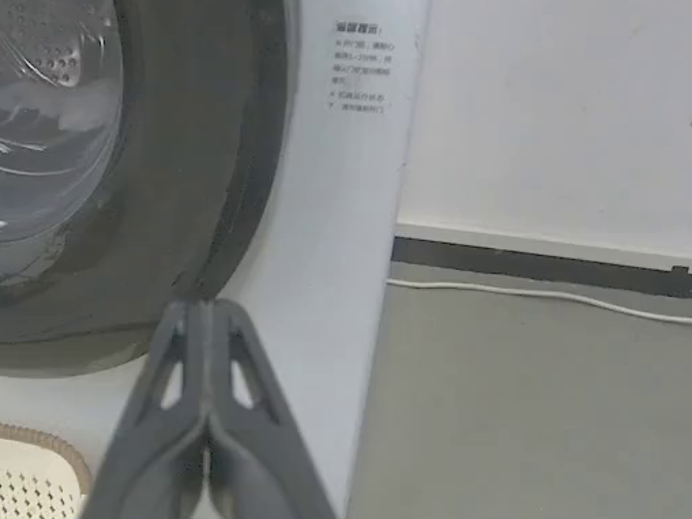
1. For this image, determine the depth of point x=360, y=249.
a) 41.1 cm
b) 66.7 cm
a
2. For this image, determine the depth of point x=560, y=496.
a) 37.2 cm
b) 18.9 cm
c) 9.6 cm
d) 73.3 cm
d
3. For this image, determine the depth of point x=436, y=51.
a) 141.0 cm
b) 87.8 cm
b
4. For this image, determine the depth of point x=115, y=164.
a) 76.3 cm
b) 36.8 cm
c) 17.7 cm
b
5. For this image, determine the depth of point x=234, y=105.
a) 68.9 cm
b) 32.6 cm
b
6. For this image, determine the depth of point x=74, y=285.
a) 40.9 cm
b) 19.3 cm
a
